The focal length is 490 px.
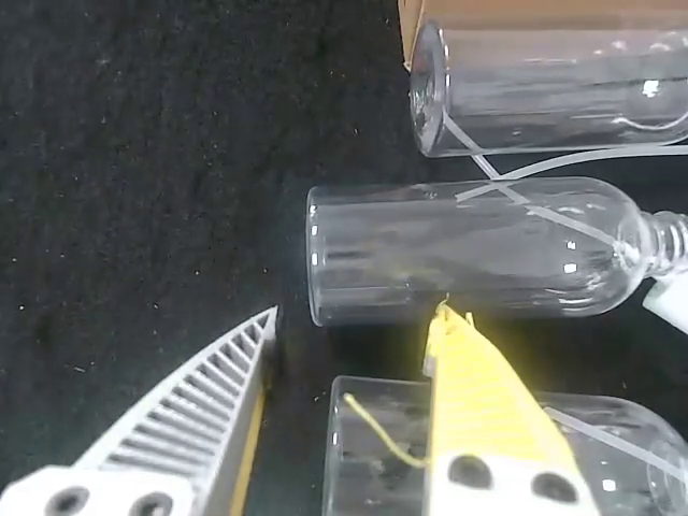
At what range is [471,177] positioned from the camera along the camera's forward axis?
182 mm

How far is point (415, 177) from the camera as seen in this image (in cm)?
18.3

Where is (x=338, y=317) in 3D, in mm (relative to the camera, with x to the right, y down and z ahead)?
(2, 20, 148)

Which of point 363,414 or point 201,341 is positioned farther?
point 201,341

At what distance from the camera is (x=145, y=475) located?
0.250 feet

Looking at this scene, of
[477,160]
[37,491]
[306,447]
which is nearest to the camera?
[37,491]

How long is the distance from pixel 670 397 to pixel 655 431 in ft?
0.092

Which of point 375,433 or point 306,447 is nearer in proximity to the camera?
point 375,433

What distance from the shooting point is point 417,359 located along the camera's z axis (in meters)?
0.164

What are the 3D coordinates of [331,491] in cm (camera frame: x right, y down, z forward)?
(0.0, 6.2, 12.6)

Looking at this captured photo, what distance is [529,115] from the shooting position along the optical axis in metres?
0.151

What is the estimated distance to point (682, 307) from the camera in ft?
0.491

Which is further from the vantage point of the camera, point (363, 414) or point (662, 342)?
point (662, 342)

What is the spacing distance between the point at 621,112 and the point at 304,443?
144mm

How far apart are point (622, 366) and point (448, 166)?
8.9 cm

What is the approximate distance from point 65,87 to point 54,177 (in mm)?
41

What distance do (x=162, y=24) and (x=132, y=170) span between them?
0.227 feet

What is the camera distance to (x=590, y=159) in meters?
0.180

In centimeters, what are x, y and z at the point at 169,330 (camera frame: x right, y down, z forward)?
(-5.7, 2.8, 17.3)

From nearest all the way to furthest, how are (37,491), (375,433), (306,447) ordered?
(37,491)
(375,433)
(306,447)

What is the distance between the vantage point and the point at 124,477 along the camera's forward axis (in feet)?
0.247

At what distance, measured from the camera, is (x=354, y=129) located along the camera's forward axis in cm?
19.0

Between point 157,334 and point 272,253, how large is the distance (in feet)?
0.162
